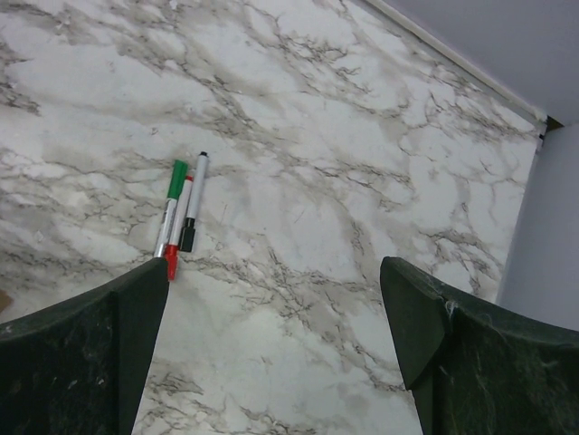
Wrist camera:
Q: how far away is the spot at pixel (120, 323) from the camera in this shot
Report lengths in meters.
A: Estimated at 0.102 m.
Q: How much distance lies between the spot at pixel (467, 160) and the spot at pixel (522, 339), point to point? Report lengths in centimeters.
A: ~46.4 cm
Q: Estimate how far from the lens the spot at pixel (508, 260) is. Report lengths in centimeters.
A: Somewhere near 48.4 cm.
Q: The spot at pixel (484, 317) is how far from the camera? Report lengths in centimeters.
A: Approximately 8.4 cm.
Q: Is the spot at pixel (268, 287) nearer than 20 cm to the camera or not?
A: No.
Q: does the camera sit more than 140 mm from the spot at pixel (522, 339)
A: No.
